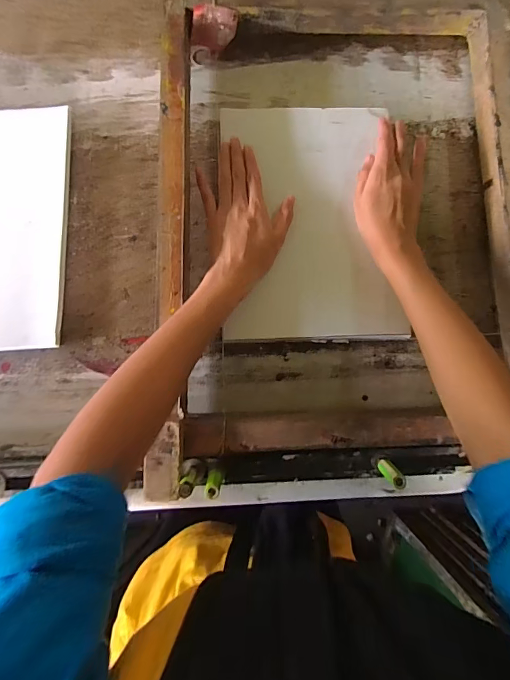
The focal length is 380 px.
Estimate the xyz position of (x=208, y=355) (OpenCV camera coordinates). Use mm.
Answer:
(-49, 11, 441)

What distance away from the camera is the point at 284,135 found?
40.5cm

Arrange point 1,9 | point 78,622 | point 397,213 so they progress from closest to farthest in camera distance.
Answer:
1. point 78,622
2. point 397,213
3. point 1,9

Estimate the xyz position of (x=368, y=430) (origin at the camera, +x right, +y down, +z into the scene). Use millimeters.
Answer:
(112, 81, 390)

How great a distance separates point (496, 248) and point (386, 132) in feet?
0.588

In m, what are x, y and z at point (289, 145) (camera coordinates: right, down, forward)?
(0.041, -0.229, 0.407)

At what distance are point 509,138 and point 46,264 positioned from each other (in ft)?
1.754

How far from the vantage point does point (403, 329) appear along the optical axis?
16.32 inches

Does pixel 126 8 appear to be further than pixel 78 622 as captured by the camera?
Yes

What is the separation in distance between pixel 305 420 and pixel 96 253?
0.956 ft

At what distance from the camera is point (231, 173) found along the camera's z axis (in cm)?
40.2

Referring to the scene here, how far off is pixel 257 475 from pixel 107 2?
58.1 centimetres

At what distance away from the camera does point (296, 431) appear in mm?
391

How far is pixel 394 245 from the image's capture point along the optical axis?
0.381 m

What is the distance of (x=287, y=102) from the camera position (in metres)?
0.423

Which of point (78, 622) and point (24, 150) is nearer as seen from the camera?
point (78, 622)

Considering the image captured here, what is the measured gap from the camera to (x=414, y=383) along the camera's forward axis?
0.440 meters

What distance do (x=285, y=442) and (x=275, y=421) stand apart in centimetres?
2.1

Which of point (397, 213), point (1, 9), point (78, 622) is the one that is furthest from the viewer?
point (1, 9)

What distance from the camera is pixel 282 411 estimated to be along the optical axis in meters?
0.439

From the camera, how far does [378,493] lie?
0.447 meters

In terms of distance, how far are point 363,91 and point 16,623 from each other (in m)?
0.544
